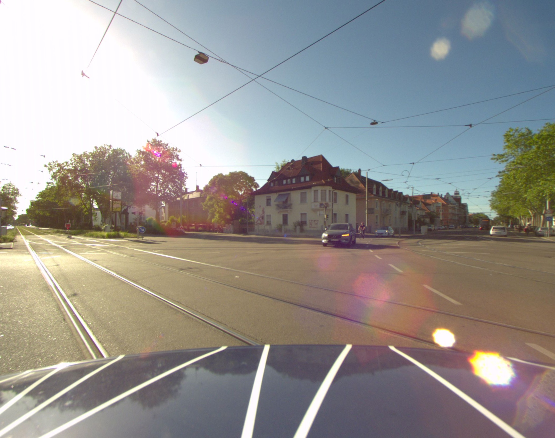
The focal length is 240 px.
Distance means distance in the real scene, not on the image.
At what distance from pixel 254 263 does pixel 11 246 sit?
19218 millimetres

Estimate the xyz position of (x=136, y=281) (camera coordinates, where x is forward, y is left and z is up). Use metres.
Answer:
(6.92, 4.15, -1.83)

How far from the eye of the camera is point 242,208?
4882 cm

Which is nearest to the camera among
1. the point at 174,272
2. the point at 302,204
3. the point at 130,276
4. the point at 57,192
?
the point at 130,276

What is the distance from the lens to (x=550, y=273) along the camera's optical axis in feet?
28.1

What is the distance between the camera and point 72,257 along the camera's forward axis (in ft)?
38.8

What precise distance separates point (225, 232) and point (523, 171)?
4562 cm

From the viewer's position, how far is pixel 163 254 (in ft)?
43.0

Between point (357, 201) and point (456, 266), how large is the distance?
43.0m

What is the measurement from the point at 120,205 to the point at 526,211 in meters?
85.3

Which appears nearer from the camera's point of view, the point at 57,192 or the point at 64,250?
the point at 64,250

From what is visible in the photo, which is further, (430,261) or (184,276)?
(430,261)

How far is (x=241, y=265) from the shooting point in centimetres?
959

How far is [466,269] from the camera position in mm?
9450

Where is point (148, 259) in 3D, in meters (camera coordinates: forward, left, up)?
(11.14, 6.10, -1.92)

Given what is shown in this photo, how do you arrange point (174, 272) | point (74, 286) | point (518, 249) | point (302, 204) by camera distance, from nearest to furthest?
point (74, 286), point (174, 272), point (518, 249), point (302, 204)

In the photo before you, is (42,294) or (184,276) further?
(184,276)

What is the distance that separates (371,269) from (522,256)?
10.1 metres

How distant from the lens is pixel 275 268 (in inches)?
355

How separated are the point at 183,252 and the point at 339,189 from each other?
2910 centimetres

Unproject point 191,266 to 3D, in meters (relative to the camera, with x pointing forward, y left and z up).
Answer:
(9.51, 3.44, -1.90)

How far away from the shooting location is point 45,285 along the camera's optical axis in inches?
247

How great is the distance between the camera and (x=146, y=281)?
6.94 m
